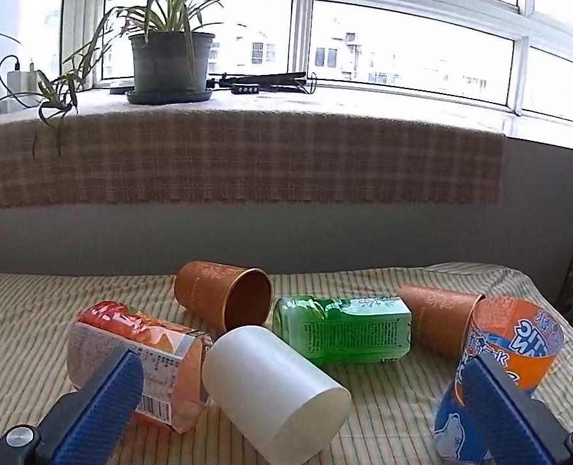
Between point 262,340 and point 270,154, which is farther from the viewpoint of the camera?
point 270,154

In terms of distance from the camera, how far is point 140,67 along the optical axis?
57.0cm

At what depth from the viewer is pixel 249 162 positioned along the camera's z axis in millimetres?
544

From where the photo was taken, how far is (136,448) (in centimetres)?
24.7

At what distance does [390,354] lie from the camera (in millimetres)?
334

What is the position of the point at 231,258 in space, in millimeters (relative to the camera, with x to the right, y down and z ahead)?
(-82, 39, 592)

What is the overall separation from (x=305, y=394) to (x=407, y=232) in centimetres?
44.5

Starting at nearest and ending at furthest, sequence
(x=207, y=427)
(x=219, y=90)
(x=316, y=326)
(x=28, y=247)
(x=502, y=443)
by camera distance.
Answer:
1. (x=502, y=443)
2. (x=207, y=427)
3. (x=316, y=326)
4. (x=28, y=247)
5. (x=219, y=90)

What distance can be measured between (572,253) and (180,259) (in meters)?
0.802

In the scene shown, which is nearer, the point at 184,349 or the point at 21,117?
the point at 184,349

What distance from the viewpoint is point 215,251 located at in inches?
22.97

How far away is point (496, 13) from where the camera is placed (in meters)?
1.179

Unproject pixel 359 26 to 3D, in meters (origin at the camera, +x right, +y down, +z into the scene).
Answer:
(0.239, -0.694, 1.198)

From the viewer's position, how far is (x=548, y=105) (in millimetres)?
1392

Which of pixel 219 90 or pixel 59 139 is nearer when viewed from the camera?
pixel 59 139

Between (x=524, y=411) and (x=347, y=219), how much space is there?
0.528 m

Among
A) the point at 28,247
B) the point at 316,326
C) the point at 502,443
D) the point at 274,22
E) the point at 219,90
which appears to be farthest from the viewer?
the point at 274,22

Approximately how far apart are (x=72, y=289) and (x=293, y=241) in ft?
1.057

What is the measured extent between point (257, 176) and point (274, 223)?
0.075m

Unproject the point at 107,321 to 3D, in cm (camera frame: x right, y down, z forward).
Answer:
(-13.0, 6.3, 26.2)

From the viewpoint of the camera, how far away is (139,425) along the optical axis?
268 mm

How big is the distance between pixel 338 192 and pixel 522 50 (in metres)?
1.274

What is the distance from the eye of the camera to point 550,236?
26.86 inches
